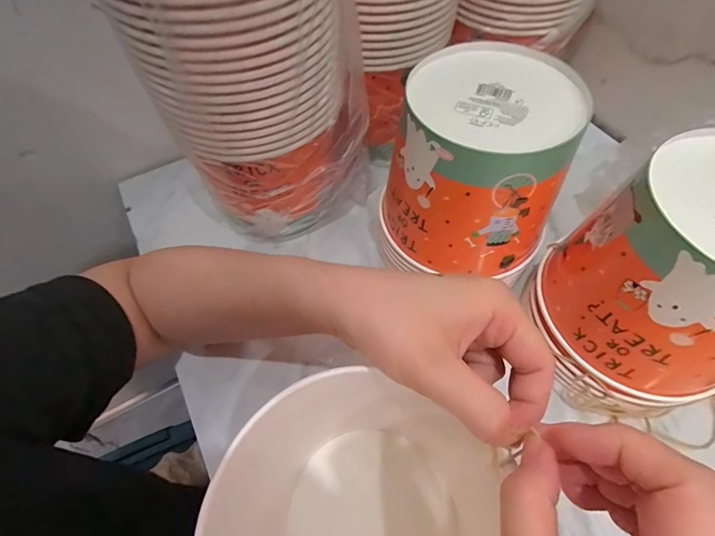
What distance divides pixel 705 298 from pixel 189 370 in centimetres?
39.6

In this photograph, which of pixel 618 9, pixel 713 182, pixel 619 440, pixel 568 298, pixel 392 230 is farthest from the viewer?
pixel 618 9

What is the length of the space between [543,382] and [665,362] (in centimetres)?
13.9

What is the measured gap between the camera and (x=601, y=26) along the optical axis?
1.558 feet

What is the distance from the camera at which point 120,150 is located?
19.00 inches

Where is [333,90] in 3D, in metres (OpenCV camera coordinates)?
(-0.020, -0.148, 0.318)

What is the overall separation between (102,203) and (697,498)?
0.633 meters

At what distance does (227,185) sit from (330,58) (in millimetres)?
148

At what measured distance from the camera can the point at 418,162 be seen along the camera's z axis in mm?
286

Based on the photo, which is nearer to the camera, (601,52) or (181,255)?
(181,255)

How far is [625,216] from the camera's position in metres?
0.249

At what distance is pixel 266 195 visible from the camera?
37.2 centimetres

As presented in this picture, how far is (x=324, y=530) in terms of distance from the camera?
11.17 inches

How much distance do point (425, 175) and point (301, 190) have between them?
0.141 m

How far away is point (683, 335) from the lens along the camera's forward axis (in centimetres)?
23.9

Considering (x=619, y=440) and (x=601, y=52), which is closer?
(x=619, y=440)

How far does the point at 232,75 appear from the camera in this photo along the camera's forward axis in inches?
10.24

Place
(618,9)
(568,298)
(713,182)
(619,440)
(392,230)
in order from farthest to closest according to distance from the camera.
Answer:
(618,9) → (392,230) → (568,298) → (713,182) → (619,440)

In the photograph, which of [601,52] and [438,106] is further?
[601,52]

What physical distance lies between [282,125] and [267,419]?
0.220 meters

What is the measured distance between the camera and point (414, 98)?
0.278m

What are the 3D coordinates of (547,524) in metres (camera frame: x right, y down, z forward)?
(0.074, 0.100, 0.149)

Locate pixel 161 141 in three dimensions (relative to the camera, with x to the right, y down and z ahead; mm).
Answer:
(-240, -155, 467)
